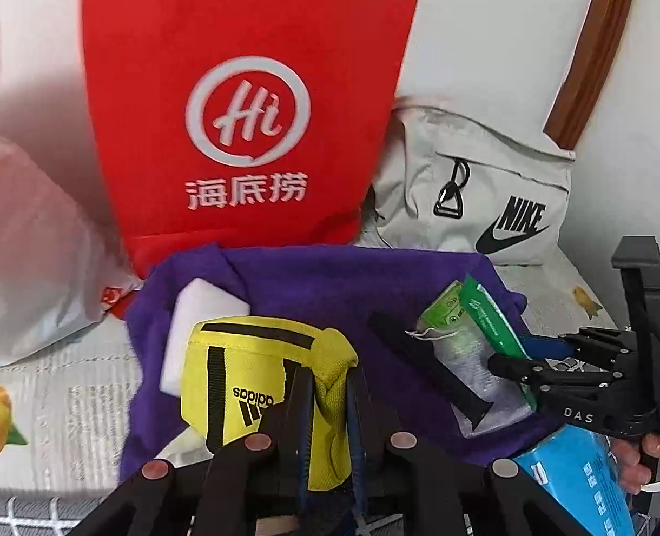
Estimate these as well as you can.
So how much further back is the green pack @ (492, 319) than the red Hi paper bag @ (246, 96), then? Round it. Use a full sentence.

The green pack @ (492, 319) is more remote from the camera than the red Hi paper bag @ (246, 96) by 4 centimeters.

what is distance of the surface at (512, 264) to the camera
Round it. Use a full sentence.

From the lens, the surface at (512, 264) is about 41 centimeters away.

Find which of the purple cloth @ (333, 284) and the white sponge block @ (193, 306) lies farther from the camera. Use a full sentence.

Ranking the purple cloth @ (333, 284) and the white sponge block @ (193, 306) by depth, the farther comes out as the purple cloth.

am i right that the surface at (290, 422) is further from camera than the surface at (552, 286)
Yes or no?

No.

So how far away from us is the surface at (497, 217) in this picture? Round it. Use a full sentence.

In camera coordinates, the surface at (497, 217) has a depth of 34 centimeters.

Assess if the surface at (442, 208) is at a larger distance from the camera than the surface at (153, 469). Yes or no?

Yes.

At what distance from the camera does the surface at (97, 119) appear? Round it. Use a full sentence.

The depth of the surface at (97, 119) is 17 centimeters.

